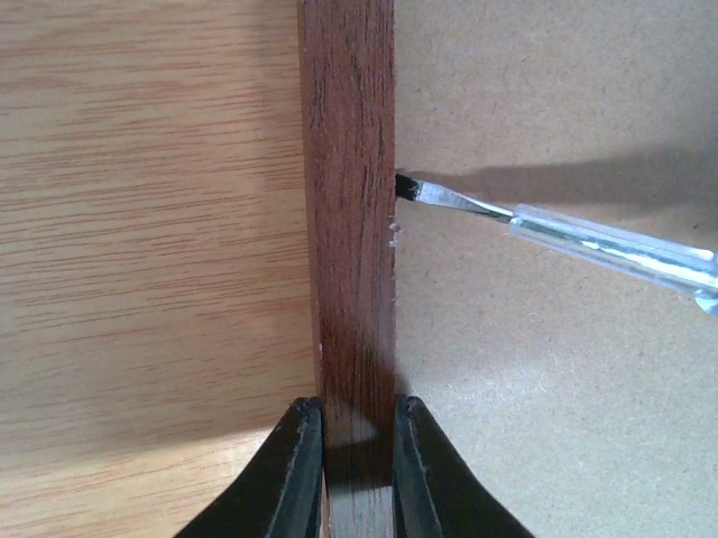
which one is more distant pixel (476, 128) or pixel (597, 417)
Pixel (597, 417)
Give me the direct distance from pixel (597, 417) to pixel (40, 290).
About 0.132 metres
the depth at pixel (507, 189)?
About 0.097 metres
